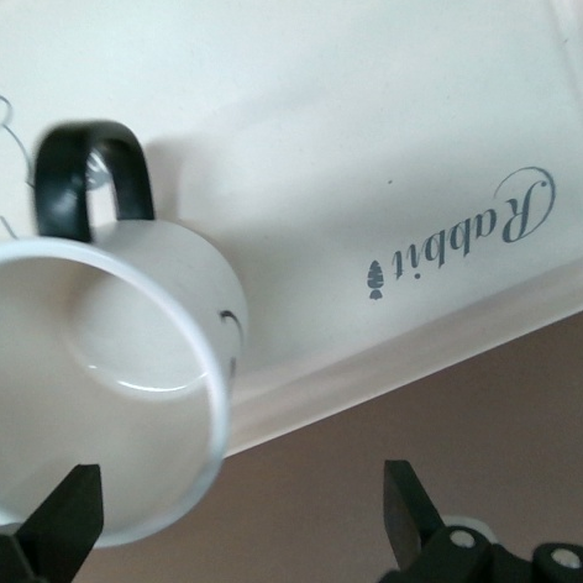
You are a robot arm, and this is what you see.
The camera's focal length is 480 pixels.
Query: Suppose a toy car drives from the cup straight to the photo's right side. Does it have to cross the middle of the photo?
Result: yes
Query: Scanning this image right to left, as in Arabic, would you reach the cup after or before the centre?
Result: after
